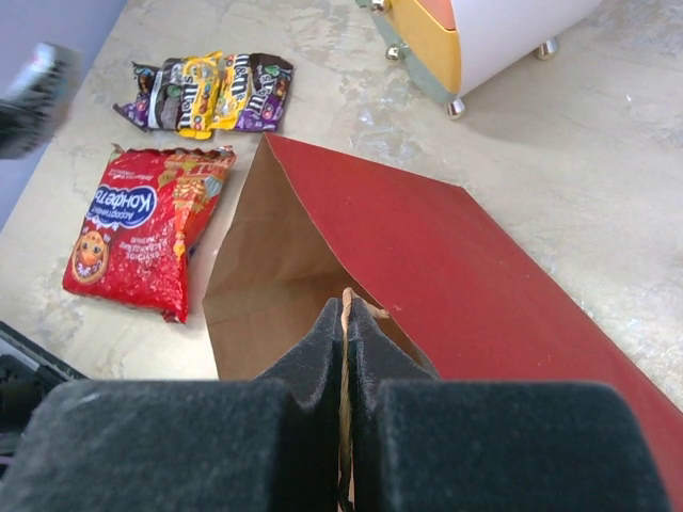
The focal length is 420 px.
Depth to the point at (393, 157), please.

It's about 518 millimetres away.

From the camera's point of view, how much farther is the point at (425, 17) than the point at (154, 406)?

Around 324 millimetres deeper.

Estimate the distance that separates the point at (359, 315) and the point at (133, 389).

Around 92 millimetres.

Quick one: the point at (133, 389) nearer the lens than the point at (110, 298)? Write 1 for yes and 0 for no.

1

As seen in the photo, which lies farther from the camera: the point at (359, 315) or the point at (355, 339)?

The farther one is the point at (359, 315).

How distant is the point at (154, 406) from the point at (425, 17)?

Best guess: 402 millimetres.

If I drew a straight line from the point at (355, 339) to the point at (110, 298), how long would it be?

About 537 millimetres apart.

